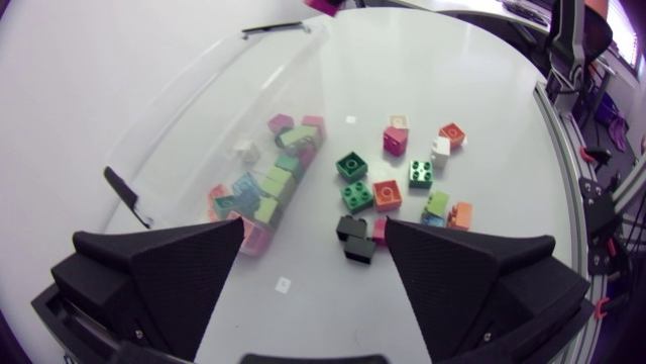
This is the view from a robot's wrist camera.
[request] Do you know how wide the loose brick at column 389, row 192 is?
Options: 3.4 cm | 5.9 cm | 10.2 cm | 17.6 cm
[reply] 3.4 cm
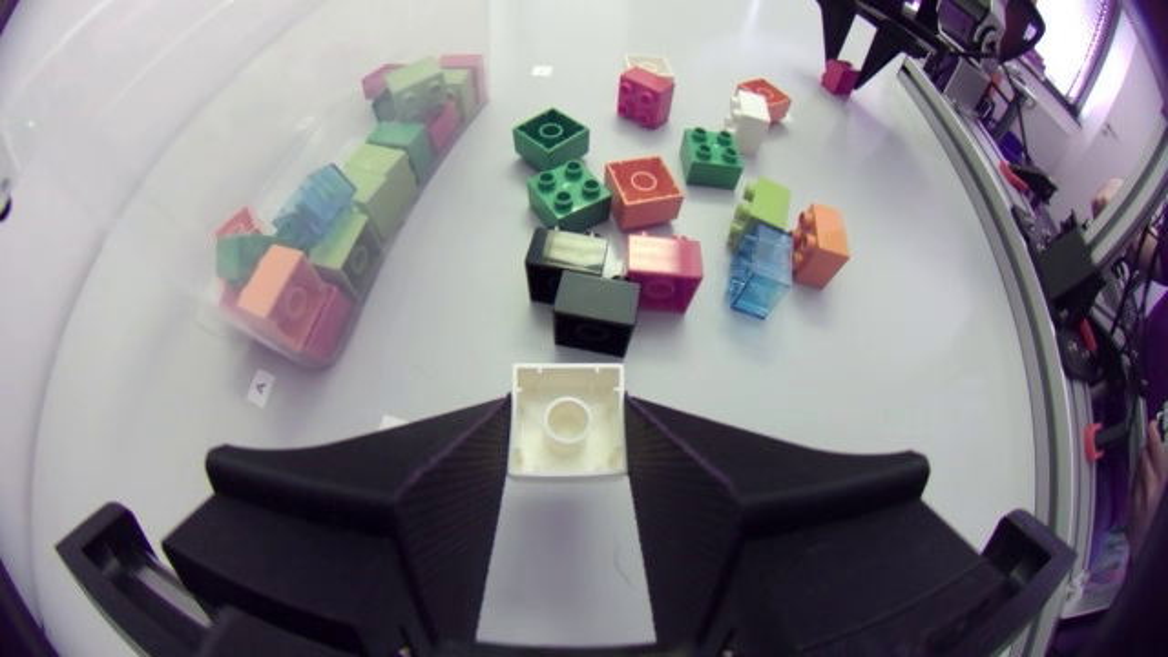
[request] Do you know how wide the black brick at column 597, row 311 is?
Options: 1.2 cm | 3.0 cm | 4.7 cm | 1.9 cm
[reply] 3.0 cm
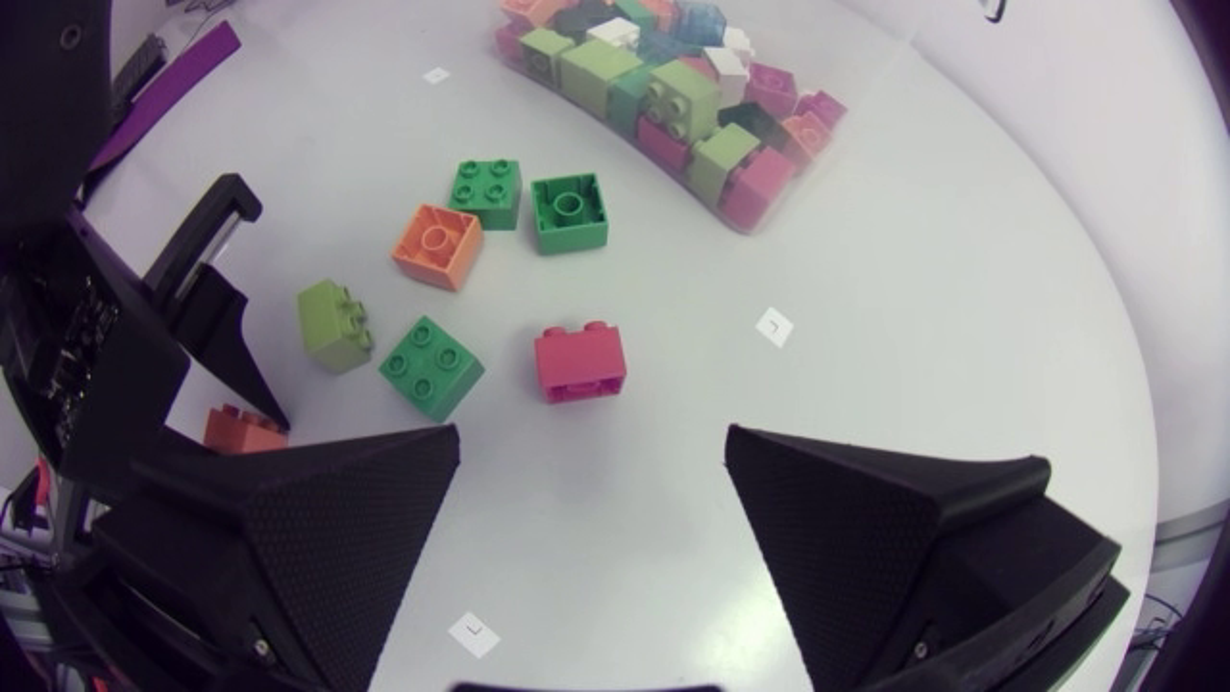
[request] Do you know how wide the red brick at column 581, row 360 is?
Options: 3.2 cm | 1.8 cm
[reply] 3.2 cm
